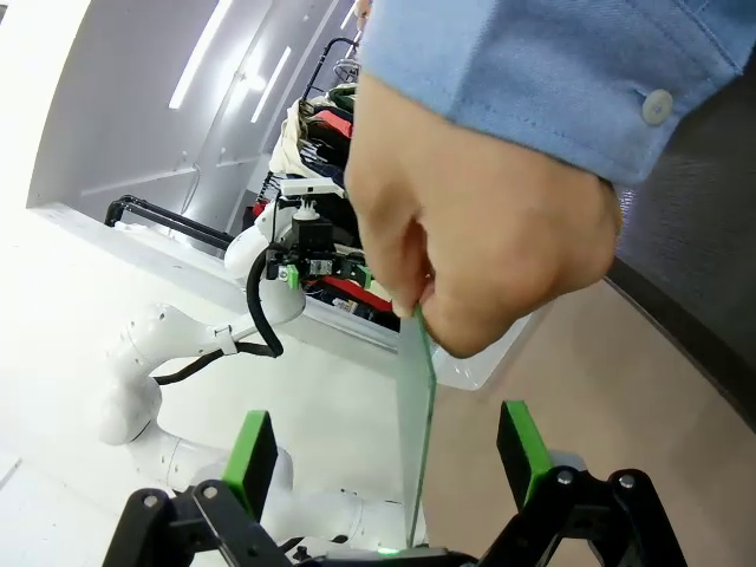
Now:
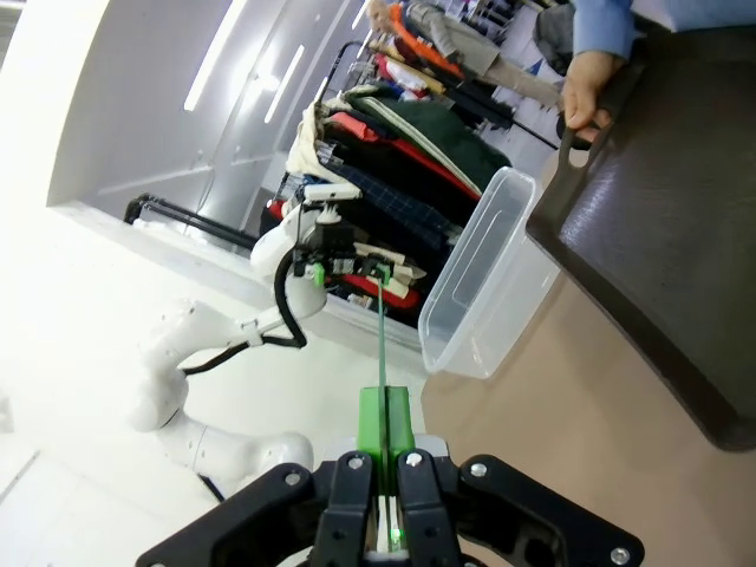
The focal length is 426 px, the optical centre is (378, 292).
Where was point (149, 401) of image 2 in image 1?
[118, 411]
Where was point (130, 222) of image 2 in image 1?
[111, 225]
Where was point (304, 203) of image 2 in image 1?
[279, 199]
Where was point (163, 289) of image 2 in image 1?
[143, 293]
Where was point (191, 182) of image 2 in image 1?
[175, 184]
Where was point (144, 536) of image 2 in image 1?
hidden
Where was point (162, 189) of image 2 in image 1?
[145, 191]
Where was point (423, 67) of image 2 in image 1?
hidden
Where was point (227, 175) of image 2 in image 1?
[212, 177]
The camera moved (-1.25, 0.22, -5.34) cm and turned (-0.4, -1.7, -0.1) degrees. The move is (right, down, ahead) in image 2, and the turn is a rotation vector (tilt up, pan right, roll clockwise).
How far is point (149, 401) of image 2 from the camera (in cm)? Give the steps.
In image 1: (118, 411)
Lens distortion: too large to triangulate
Estimated depth: about 71.8 cm
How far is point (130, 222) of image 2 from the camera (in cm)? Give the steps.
In image 1: (111, 225)
Lens distortion: too large to triangulate
Estimated depth: about 198.0 cm
